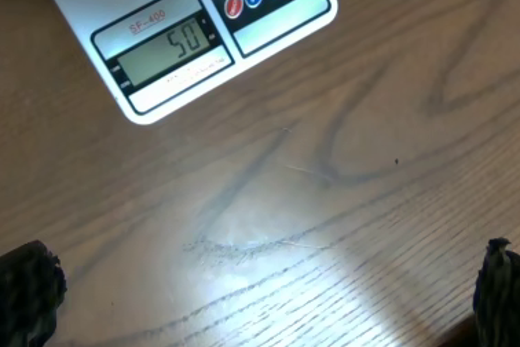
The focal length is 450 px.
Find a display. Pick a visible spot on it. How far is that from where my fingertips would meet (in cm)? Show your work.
Where the fingertips would meet: pixel (269, 275), depth ≈ 9.5 cm
Display: pixel (176, 46), depth ≈ 27.0 cm
Forward = object depth - fingertip depth = 27.0 - 9.5 = 17.5 cm
Right of the fingertips ≈ -5.8 cm
Down from the fingertips ≈ -7.7 cm
Total distance = √(forward² + right² + down²) = √(17.5² + (-5.8)² + (-7.7)²) = 20.0 cm
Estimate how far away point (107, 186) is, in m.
0.281
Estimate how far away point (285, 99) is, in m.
0.302
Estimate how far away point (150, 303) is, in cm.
28.8
